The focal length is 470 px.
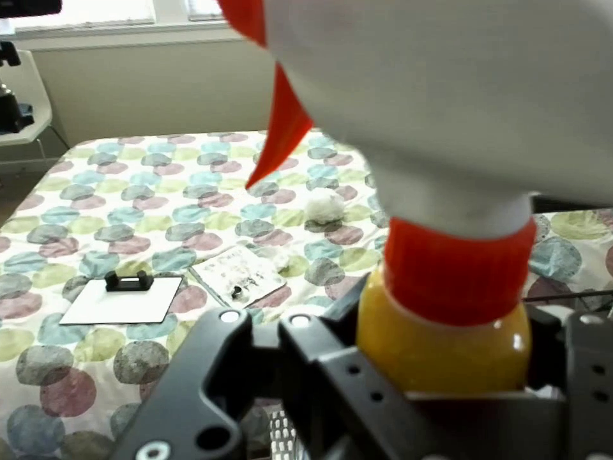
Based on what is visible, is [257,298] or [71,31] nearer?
[257,298]

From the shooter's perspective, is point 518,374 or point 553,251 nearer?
point 518,374

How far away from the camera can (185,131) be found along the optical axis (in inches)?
115.39

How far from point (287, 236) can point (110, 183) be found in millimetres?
850

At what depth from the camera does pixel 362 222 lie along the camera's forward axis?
66.24 inches

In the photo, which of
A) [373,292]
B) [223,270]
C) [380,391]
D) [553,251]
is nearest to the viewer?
[380,391]

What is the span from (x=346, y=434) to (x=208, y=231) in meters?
1.620

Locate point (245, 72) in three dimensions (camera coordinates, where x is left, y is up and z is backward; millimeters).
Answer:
(354, 920, -2759)

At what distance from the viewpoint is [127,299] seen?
1402mm

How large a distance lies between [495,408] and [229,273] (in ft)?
4.617

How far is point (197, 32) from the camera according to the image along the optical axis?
8.664 feet

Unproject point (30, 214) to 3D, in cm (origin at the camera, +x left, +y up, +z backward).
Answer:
(103.5, 5.6, -180.8)

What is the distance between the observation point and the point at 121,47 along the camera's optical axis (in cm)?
265.9

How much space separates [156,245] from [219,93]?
1.481 m

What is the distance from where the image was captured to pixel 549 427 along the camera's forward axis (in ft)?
0.260

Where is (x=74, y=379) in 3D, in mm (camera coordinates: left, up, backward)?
(582, -377, -1201)

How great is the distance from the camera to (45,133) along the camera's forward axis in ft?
9.233

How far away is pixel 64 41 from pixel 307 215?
1.878 metres

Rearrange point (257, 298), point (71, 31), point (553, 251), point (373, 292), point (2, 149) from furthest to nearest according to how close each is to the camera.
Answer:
1. point (2, 149)
2. point (71, 31)
3. point (257, 298)
4. point (553, 251)
5. point (373, 292)

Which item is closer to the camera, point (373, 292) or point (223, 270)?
point (373, 292)

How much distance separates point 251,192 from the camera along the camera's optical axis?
6.167 feet

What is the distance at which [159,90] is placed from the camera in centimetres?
279.0

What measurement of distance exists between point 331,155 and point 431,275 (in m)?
2.068
